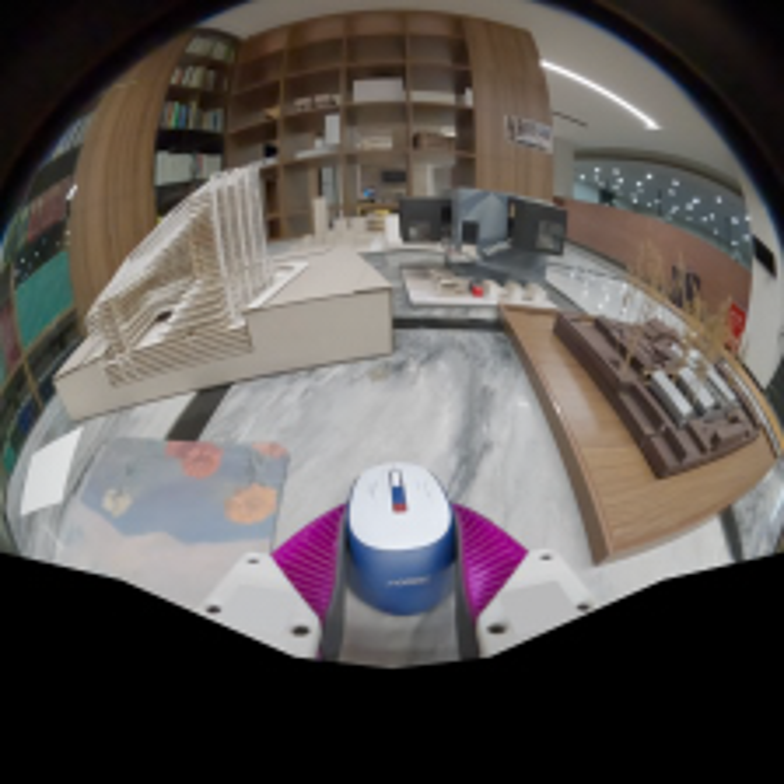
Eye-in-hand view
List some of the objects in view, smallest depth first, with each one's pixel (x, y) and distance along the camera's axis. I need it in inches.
- white architectural model: [201, 302], 10.8 in
- computer monitor: [540, 225], 16.4 in
- computer monitor: [421, 218], 21.1 in

